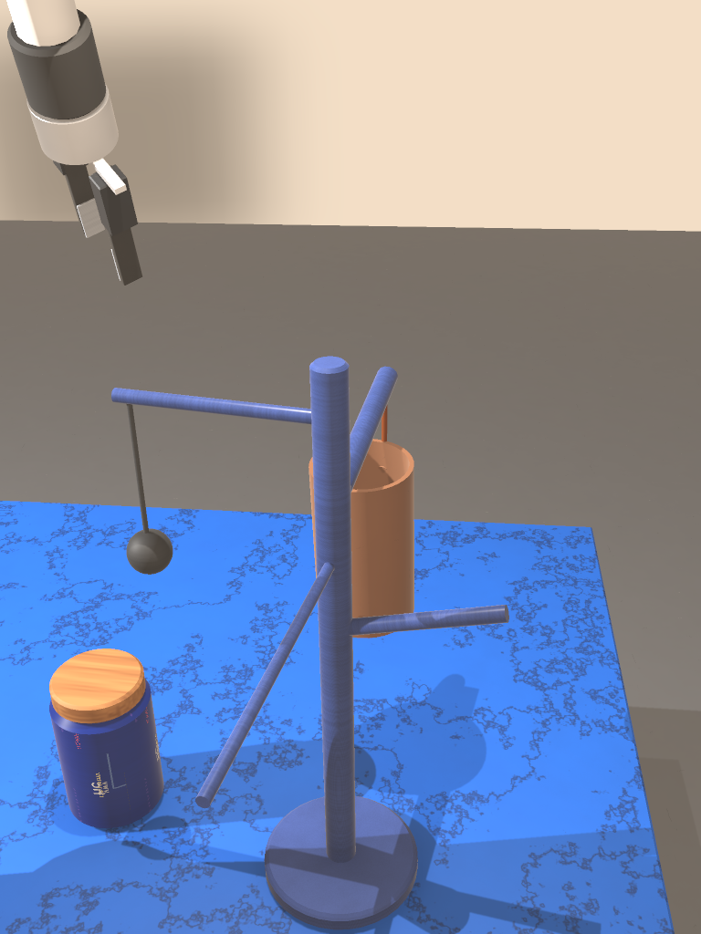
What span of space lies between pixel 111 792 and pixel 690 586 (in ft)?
5.42

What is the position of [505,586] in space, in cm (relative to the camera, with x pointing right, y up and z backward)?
(14.8, -11.4, -94.0)

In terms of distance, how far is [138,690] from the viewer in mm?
656

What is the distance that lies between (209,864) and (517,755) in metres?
0.24

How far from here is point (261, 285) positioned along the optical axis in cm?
386.0

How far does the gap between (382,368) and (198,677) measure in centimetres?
35.2

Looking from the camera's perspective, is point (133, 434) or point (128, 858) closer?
point (133, 434)

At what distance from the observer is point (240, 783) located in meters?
0.73

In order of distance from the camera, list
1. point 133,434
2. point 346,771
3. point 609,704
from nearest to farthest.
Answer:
point 133,434
point 346,771
point 609,704

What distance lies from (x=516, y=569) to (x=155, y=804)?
0.42 m

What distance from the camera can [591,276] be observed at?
3.91 meters

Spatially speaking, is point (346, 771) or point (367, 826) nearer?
point (346, 771)

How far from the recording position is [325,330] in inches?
134.62

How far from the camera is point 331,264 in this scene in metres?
4.10

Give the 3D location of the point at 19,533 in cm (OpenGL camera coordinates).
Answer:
(-34.7, -6.9, -103.5)

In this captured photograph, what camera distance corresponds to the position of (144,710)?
2.174 ft

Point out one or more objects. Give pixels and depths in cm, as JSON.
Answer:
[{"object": "ball", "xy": [150, 551], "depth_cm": 56.4}]

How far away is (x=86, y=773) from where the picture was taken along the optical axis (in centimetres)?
66.0
